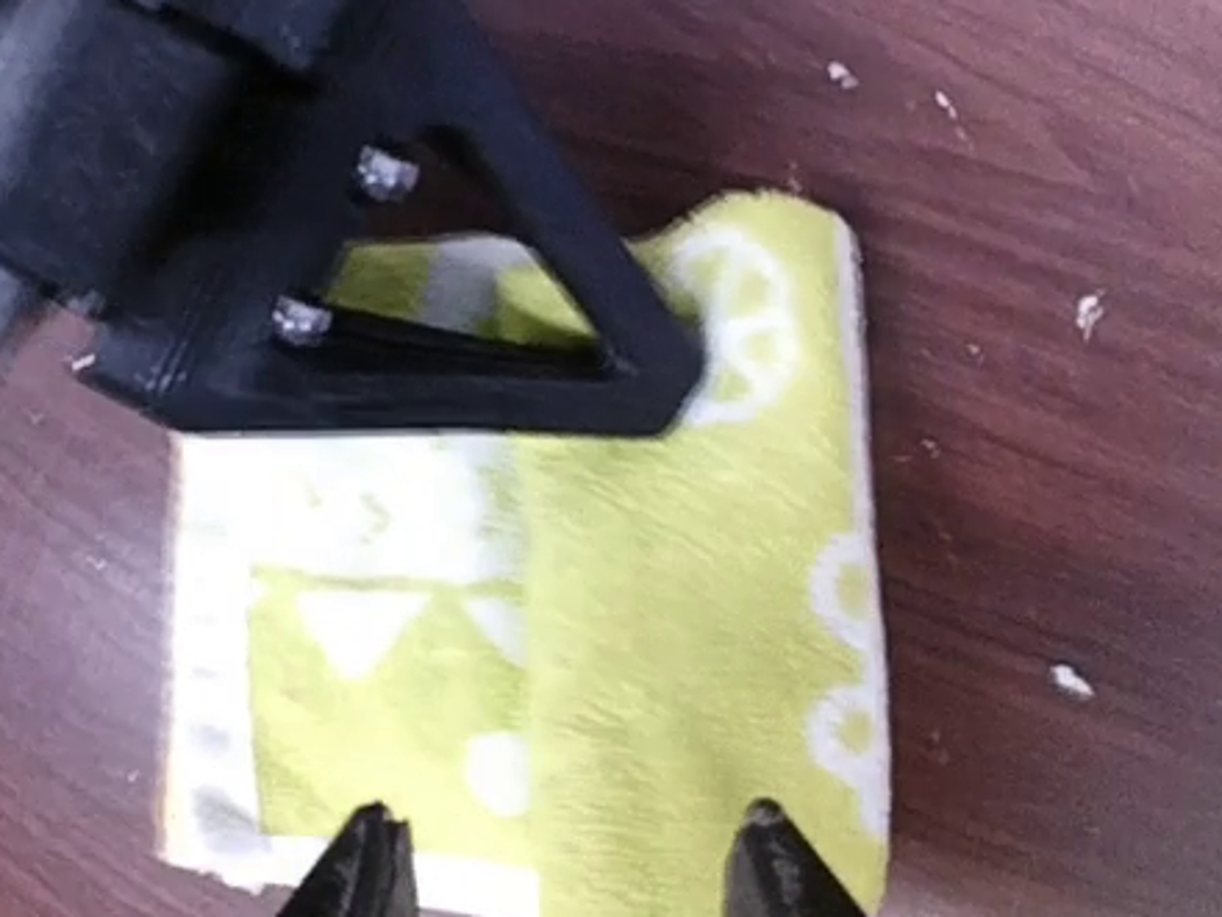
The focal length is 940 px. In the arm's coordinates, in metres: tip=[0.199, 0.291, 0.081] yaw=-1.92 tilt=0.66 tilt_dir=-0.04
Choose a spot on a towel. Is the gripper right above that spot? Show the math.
Towel: at (567, 651)
Going straight down, the gripper lands at: (626, 768)
Offset right in the picture ≈ -0.010 m
Offset up in the picture ≈ 0.018 m
Picture right, in the arm's axes = (cos(yaw), sin(yaw)) = (cos(-1.92), sin(-1.92)) = (-0.342, -0.940)
Picture up, in the arm's axes = (-sin(yaw), cos(yaw)) = (0.940, -0.342)
Move = offset right * picture right + offset up * picture up = -0.010 * (-0.342, -0.940) + 0.018 * (0.940, -0.342) = (0.020, 0.003) m
Goal = tip + move = (0.199, 0.291) + (0.020, 0.003) = (0.219, 0.294) m
Distance to move = sqrt(0.020^2 + 0.003^2) = 0.02022 m
Lined up (within 0.02 m)? 0.02022 >= 0.02, so no
